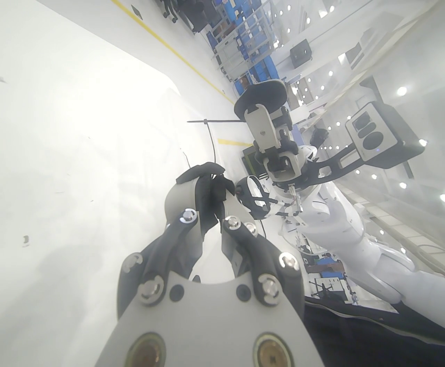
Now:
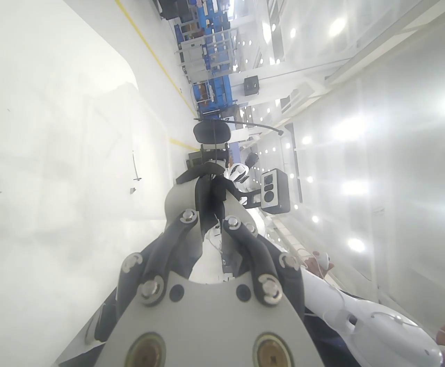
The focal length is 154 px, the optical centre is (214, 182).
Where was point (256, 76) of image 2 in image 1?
[304, 40]
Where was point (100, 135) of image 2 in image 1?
[155, 144]
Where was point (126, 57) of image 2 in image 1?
[172, 80]
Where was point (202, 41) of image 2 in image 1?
[235, 34]
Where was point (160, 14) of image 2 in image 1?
[192, 30]
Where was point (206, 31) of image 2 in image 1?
[237, 22]
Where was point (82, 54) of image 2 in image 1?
[131, 80]
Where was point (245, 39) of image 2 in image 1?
[282, 7]
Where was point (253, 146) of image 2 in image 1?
[317, 122]
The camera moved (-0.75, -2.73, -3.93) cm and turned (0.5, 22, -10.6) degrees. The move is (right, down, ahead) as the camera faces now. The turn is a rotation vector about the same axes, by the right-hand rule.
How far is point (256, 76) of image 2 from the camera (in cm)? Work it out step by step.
Match in image 1: (304, 40)
Lens distortion: small
Without the rotation = (304, 40) rotated by (-0.5, -22, 10.6) degrees = (256, 74)
Shift in y = 74 − 76 = -2 px, too small to triangulate
Depth ≈ 632.9 cm
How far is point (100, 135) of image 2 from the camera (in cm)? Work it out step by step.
Match in image 1: (155, 144)
Lens distortion: small
Without the rotation = (155, 144) rotated by (-0.5, -22, 10.6) degrees = (83, 116)
Shift in y = 116 − 135 = -19 px
Pixels from centre = 116 − 182 = -66 px
Depth = (focal length × move down − pixels from centre × move ahead) ÷ shift = (154 × (-2.73) − (-66) × (-3.93)) ÷ (-19) = (-420.42 − 259.38) ÷ (-19) = -679.8 ÷ (-19) = 35.8 cm
